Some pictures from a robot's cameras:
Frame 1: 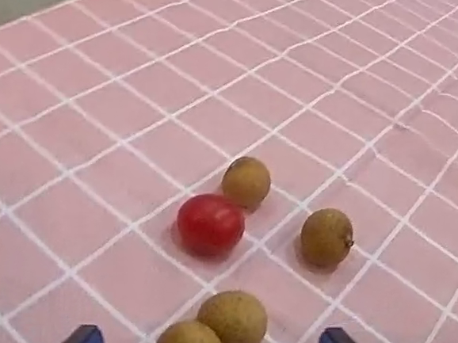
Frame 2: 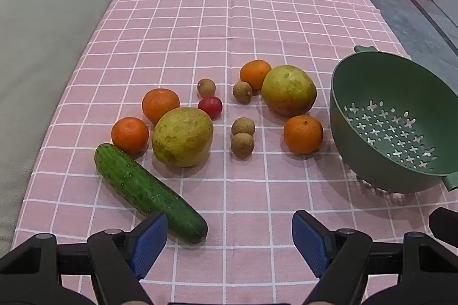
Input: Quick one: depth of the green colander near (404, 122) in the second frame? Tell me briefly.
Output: It's roughly 40.2 cm from the lens.
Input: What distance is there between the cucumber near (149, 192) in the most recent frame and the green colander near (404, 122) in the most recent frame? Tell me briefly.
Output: I'd say 34.8 cm.
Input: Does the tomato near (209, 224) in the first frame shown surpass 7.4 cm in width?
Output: no
